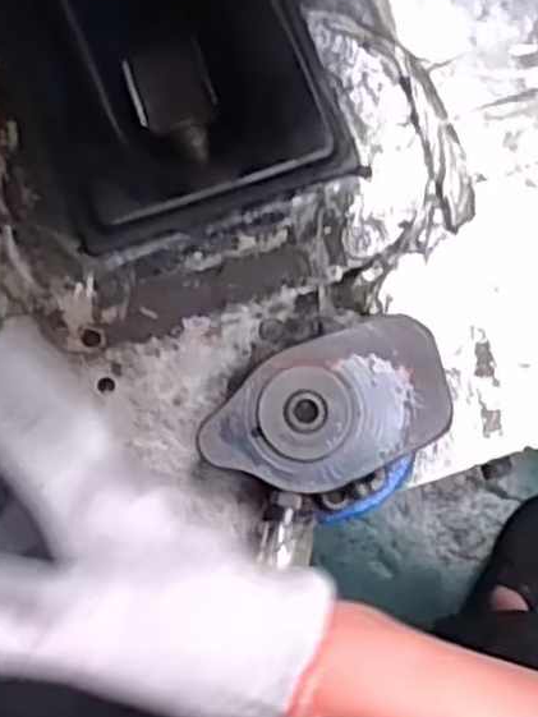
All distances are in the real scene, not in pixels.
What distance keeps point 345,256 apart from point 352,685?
0.250 metres

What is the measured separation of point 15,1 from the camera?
0.500 m

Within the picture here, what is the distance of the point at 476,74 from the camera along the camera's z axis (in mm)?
496

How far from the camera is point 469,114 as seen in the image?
49.2cm

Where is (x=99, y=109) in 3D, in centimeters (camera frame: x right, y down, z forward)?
(-8.6, -12.7, 48.9)

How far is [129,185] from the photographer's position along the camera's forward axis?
19.19 inches

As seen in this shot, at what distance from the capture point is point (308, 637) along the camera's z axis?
300mm

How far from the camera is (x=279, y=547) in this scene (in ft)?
1.320

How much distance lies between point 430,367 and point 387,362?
0.019 meters

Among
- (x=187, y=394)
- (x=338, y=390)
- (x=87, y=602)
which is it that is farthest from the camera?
(x=187, y=394)

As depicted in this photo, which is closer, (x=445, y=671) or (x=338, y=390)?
(x=445, y=671)

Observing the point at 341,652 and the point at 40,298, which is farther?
the point at 40,298

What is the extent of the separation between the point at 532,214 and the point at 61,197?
0.247m

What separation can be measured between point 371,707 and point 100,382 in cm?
24.4

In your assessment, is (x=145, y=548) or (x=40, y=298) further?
(x=40, y=298)

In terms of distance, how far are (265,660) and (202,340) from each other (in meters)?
0.219

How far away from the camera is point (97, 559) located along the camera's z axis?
0.995 ft

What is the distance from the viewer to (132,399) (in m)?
0.482

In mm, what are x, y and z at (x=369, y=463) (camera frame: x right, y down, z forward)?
(45, 47, 410)

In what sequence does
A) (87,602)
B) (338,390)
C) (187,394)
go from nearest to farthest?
(87,602), (338,390), (187,394)

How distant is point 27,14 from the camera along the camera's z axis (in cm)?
49.9

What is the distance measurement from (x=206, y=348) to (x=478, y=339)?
0.143 m

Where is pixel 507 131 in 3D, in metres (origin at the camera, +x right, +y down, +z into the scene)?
(0.127, -0.121, 0.492)
